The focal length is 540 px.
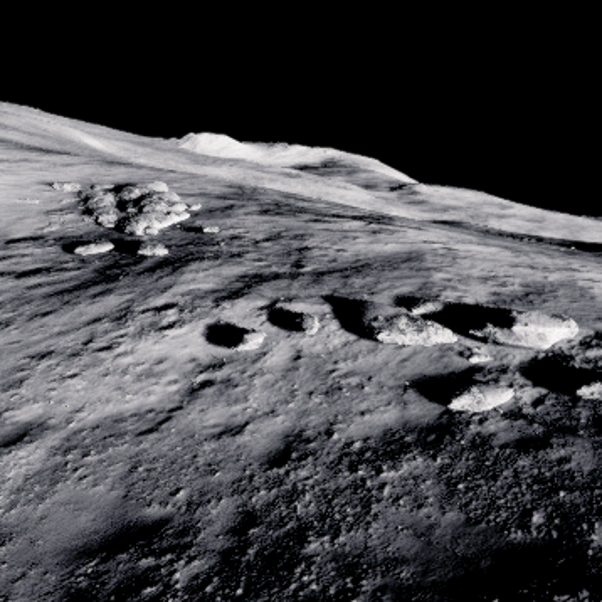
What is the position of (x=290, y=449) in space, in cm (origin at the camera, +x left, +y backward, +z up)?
(17, -767, -218)

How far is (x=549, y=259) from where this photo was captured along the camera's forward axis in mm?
22641

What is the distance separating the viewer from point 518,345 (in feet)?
33.3

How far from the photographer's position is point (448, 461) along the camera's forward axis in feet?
24.3

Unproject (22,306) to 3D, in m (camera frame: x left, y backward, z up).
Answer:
(6.51, -11.89, -0.13)

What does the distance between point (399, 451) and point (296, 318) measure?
4.27 metres

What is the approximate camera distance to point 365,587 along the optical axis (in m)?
5.44

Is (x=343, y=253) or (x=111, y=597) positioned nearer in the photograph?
(x=111, y=597)

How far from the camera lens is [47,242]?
51.7 ft

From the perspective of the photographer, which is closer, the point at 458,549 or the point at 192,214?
the point at 458,549

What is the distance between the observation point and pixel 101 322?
36.1 feet

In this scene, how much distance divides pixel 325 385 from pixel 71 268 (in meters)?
8.53

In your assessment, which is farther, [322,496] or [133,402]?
[133,402]

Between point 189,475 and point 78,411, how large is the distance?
2.72m

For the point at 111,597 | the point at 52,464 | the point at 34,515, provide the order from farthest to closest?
the point at 52,464, the point at 34,515, the point at 111,597

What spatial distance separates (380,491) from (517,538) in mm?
1571

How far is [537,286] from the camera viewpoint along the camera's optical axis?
49.8 feet

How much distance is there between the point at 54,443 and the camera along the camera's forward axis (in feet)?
25.7

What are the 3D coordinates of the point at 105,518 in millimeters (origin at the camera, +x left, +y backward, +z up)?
(2489, -6333, -2778)

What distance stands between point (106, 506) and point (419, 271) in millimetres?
10327

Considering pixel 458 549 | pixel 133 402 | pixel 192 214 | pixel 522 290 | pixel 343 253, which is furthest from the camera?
pixel 192 214

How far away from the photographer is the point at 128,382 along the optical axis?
928 cm

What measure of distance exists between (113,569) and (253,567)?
1.60m
